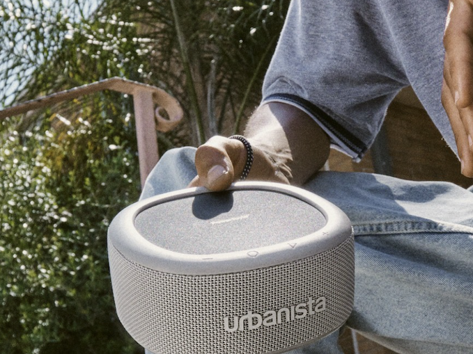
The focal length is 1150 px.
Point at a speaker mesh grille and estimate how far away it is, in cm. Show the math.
Pixel: (233, 296)
Opposite edges: (120, 315), (353, 296)
Span in the image = sqrt((353 - 120)**2 + (315 - 296)**2) = 234 px
Real span ~ 18.0 cm
Distance from the camera = focal length * real span / span in the image = 1150 * 18.0 / 234 = 88.5 cm
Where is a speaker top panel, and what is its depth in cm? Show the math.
Pixel: (228, 227)
Opposite edges: (108, 236), (350, 221)
Span in the image = sqrt((350 - 108)**2 + (236 - 221)**2) = 242 px
Real span ~ 19.9 cm
Distance from the camera = focal length * real span / span in the image = 1150 * 19.9 / 242 = 94.6 cm
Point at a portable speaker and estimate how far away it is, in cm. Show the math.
Pixel: (231, 272)
Opposite edges: (111, 278), (353, 266)
Span in the image = sqrt((353 - 111)**2 + (278 - 266)**2) = 242 px
Real span ~ 18.9 cm
Distance from the camera = focal length * real span / span in the image = 1150 * 18.9 / 242 = 89.8 cm
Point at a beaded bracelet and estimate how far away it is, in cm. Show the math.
Pixel: (248, 155)
Opposite edges: (242, 135), (246, 178)
Span in the image = sqrt((246 - 242)**2 + (178 - 135)**2) = 43 px
Real span ~ 4.3 cm
Distance from the camera = focal length * real span / span in the image = 1150 * 4.3 / 43 = 115.0 cm
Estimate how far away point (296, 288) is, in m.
0.888
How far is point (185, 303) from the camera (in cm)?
87.6
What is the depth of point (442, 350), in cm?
122.0
